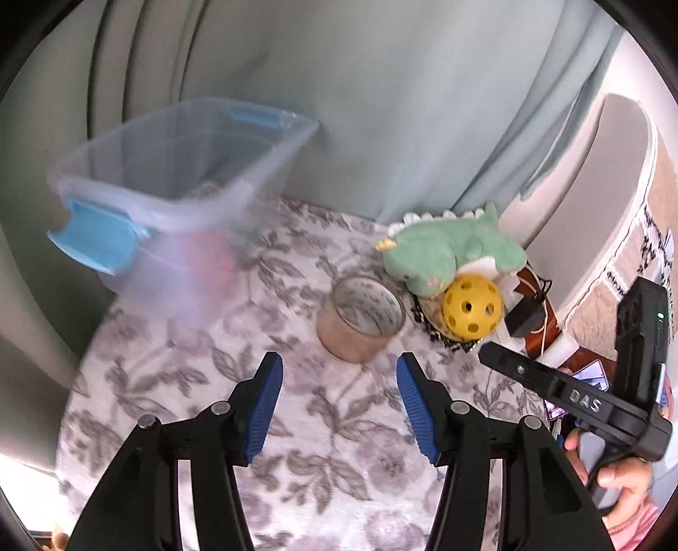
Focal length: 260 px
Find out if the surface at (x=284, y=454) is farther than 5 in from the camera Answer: Yes
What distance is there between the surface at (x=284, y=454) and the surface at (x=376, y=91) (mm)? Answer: 434 mm
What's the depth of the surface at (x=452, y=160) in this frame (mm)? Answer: 332 mm
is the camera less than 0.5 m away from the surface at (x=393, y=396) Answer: Yes
